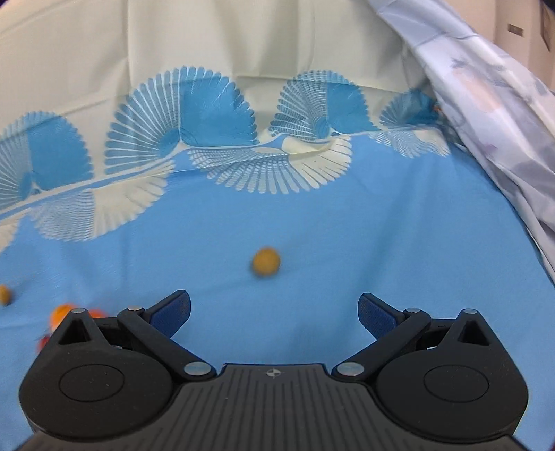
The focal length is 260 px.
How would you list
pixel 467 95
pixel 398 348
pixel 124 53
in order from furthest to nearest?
pixel 467 95 → pixel 124 53 → pixel 398 348

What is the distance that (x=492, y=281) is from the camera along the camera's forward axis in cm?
21.9

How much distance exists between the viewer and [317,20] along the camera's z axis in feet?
1.220

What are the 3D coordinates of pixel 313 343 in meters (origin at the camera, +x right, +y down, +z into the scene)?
(0.029, 0.085, 0.186)

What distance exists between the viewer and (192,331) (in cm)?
19.3

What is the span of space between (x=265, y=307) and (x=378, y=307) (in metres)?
0.121

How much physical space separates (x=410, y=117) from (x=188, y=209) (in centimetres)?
58.3

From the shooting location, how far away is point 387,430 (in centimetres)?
3.6

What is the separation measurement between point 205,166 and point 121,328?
307mm

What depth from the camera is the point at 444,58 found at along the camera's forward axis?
342mm

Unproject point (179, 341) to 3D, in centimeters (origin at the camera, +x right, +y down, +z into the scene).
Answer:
(-7.6, 8.6, 18.5)

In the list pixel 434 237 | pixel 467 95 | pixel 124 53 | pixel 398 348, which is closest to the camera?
pixel 398 348

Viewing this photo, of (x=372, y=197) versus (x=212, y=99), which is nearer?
(x=372, y=197)

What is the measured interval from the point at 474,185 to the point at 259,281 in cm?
41.7

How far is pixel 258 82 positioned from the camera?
0.375m

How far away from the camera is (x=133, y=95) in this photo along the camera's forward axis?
1.062 ft

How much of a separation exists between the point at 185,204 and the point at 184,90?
0.635 feet

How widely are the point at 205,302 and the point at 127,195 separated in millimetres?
210

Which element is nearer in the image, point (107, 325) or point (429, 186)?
point (107, 325)

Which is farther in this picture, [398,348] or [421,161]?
[421,161]

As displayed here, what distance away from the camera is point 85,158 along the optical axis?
0.332 m

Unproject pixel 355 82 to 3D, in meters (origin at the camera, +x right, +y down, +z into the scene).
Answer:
(0.169, -0.318, 0.465)

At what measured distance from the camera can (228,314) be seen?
20.6 cm
